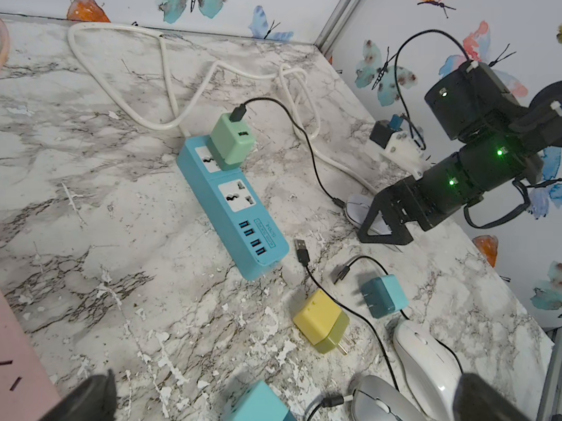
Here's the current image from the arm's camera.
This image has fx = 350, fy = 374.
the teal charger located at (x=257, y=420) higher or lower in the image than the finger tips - Lower
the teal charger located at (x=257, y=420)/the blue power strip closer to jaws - The teal charger
